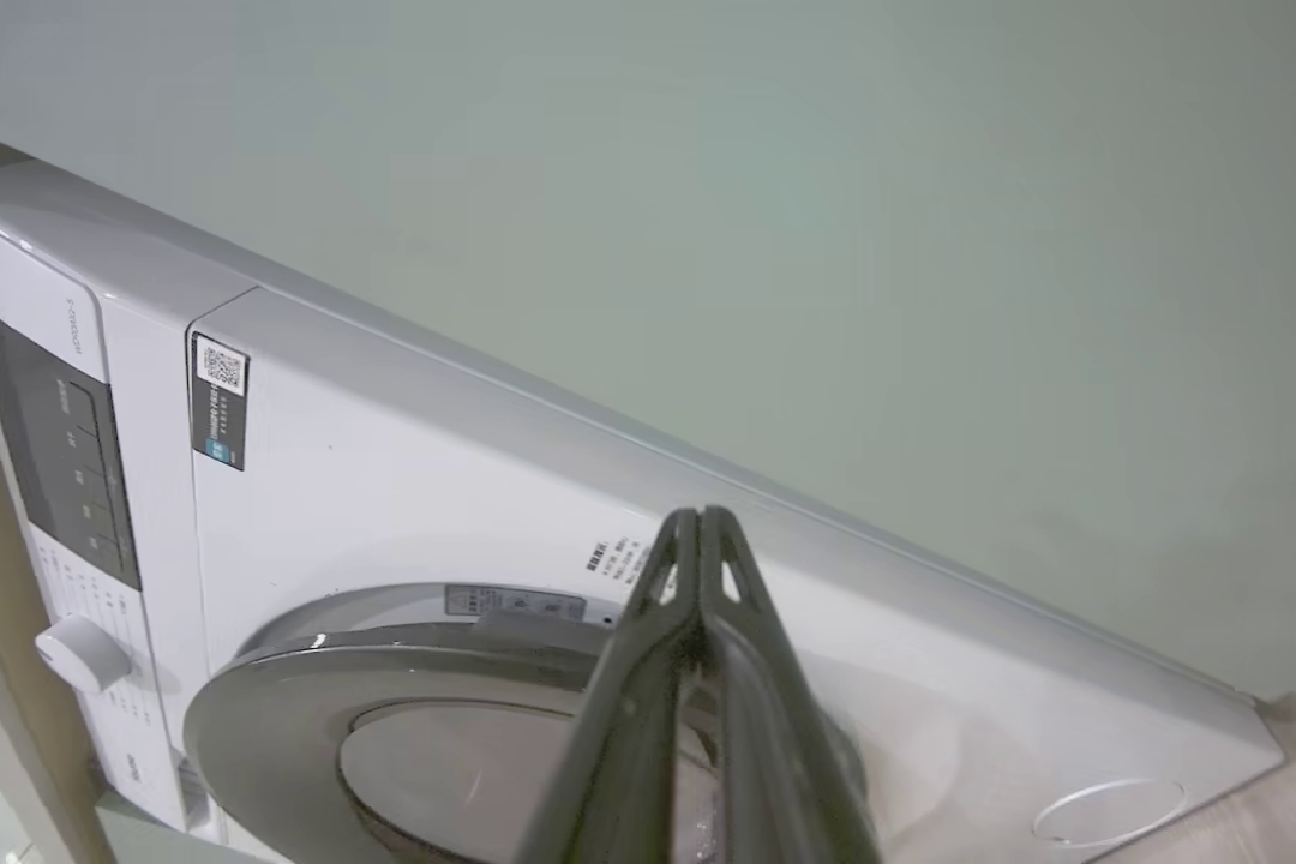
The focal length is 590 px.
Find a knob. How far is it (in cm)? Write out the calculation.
Pixel: (79, 654)
Endpoints: (51, 626), (115, 682)
Size in the image = √((115 - 51)² + (682 - 626)²) = 85 px
Actual size ≈ 5.6 cm
Distance from the camera = focal length · actual size / size in the image = 590 · 5.6 / 85 = 38.9 cm
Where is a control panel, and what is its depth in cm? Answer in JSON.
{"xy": [61, 443], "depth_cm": 29.9}
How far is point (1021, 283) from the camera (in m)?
0.237
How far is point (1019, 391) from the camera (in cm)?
26.3
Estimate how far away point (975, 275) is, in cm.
23.7
